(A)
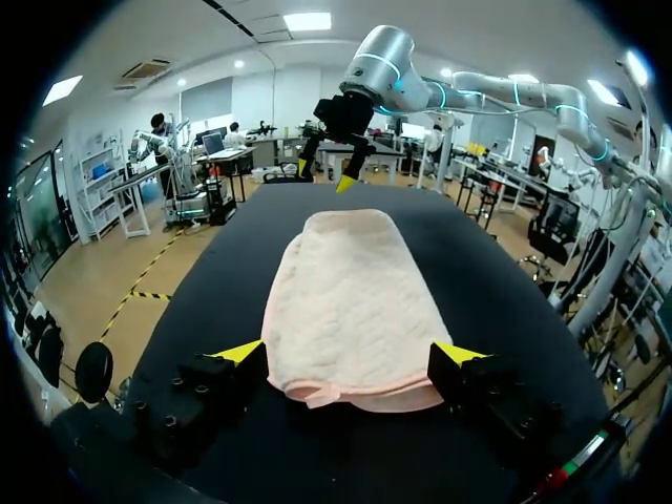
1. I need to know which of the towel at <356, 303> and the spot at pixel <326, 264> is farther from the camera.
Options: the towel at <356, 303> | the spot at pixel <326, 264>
the spot at pixel <326, 264>
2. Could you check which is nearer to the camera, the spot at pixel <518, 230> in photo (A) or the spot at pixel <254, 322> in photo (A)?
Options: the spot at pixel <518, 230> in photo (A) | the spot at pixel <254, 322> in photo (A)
the spot at pixel <254, 322> in photo (A)
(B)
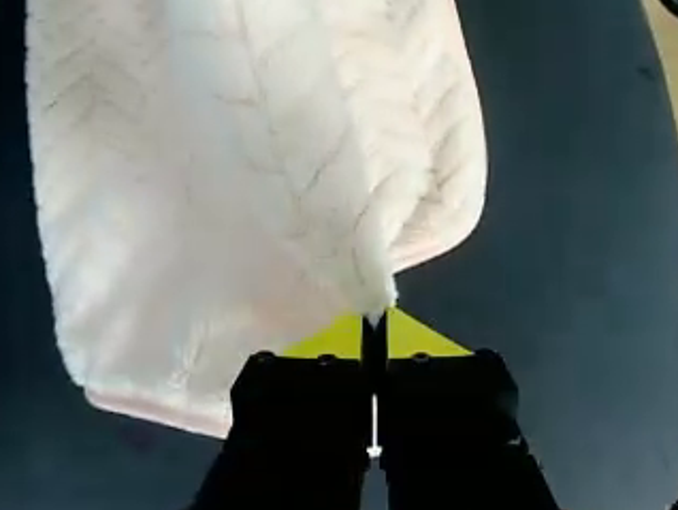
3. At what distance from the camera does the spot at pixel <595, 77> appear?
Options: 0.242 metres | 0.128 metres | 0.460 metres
0.242 metres
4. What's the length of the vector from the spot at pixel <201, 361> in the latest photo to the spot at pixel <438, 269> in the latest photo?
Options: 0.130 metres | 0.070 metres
0.130 metres
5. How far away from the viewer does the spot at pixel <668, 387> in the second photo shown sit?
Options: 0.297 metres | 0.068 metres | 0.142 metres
0.297 metres
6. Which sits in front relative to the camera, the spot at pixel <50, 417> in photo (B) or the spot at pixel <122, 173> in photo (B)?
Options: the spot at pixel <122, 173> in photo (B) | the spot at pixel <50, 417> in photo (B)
the spot at pixel <122, 173> in photo (B)
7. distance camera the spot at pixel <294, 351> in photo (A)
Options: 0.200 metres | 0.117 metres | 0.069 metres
0.200 metres
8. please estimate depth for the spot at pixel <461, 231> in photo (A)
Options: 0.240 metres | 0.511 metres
0.511 metres
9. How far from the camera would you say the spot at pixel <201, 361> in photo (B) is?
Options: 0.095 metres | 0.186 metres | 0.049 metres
0.186 metres
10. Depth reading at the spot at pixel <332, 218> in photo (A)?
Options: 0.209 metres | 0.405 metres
0.405 metres
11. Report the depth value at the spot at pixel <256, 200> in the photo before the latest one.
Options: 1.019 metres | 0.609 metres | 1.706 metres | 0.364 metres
0.609 metres
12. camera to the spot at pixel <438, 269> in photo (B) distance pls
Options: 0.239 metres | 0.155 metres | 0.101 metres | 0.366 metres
0.239 metres
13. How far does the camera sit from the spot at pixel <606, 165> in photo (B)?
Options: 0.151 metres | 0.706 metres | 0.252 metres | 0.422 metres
0.252 metres
